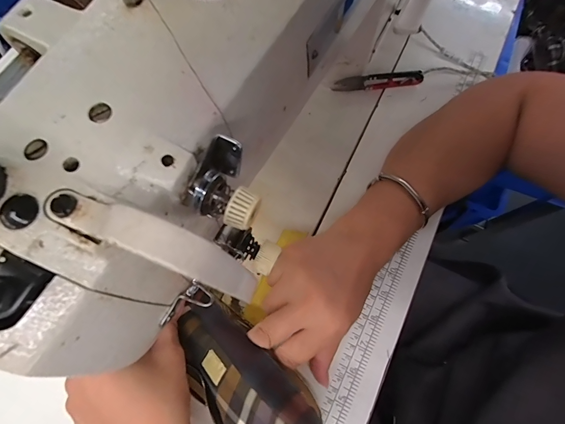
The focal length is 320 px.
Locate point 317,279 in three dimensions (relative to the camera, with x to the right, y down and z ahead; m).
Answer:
(0.026, 0.049, 0.236)

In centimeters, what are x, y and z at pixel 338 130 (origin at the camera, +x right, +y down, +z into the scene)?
(6.4, -9.4, 36.7)

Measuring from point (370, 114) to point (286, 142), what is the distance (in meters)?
0.11

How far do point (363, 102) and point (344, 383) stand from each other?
0.30 metres

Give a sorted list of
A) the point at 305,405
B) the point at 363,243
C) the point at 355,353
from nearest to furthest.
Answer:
the point at 305,405
the point at 363,243
the point at 355,353

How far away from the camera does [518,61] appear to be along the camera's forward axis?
558 millimetres

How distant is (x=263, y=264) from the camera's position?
0.19 meters

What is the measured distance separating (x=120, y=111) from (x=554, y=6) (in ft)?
2.46

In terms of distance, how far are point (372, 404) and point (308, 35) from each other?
295 millimetres

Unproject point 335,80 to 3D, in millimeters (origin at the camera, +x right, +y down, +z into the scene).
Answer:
(62, -151, 366)

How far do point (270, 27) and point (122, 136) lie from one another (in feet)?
0.24

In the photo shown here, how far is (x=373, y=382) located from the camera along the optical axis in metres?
0.29

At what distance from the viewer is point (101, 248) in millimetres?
99

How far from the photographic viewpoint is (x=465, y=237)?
1.05 meters

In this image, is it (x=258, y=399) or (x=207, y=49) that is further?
(x=258, y=399)

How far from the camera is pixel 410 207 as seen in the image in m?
0.28

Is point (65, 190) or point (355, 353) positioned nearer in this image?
point (65, 190)

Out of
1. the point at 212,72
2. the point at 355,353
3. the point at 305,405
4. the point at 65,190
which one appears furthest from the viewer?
the point at 355,353

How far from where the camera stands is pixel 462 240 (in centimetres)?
105.7

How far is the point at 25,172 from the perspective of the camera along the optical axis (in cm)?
10.2

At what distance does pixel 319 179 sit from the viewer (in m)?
0.35

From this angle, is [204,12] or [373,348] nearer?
[204,12]

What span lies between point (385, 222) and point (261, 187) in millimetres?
135
